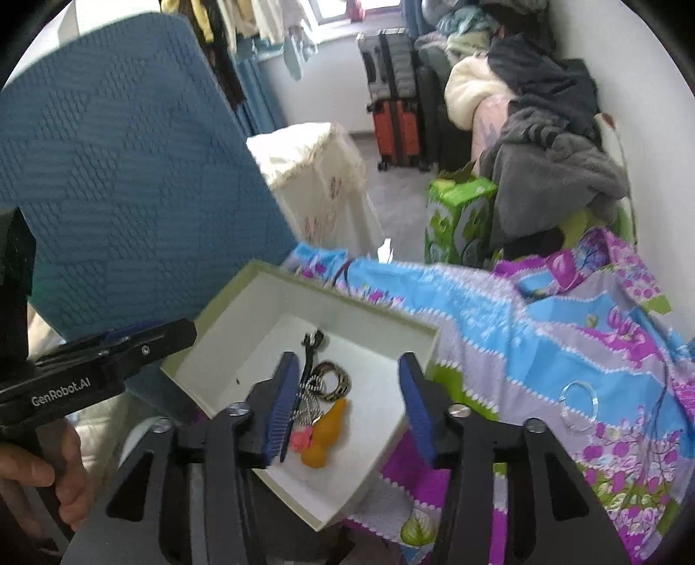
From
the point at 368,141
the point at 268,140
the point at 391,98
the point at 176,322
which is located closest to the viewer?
the point at 176,322

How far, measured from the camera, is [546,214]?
0.42 m

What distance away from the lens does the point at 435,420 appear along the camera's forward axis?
0.07 meters

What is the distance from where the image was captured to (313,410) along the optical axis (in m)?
0.28

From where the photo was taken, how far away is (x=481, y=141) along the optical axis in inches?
28.92

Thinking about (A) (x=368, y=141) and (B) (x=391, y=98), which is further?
(A) (x=368, y=141)

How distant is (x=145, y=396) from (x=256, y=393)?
0.854 ft

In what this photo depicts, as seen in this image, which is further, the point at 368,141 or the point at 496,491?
the point at 368,141

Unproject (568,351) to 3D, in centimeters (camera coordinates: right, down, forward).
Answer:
(28.1, 7.7, 24.1)

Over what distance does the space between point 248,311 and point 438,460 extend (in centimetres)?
31.4

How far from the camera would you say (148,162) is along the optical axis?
20.8cm

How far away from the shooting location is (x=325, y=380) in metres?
0.30

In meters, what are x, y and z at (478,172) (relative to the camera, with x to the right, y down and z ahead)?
(0.402, -0.357, 0.680)

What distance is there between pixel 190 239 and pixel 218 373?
0.571 ft

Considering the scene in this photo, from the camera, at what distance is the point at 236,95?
117.1cm

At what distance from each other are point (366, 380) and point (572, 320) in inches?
15.28

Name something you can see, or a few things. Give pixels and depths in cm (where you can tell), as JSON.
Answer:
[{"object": "coral-pink trinket", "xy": [302, 438], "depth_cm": 25.6}, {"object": "bedsheet", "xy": [542, 330], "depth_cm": 26.3}, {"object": "gourd-shaped charm", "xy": [328, 431], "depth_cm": 24.6}, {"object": "striped dark bangle", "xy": [332, 382]}, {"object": "box", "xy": [304, 300], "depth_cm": 30.9}]

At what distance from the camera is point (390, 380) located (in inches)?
11.26
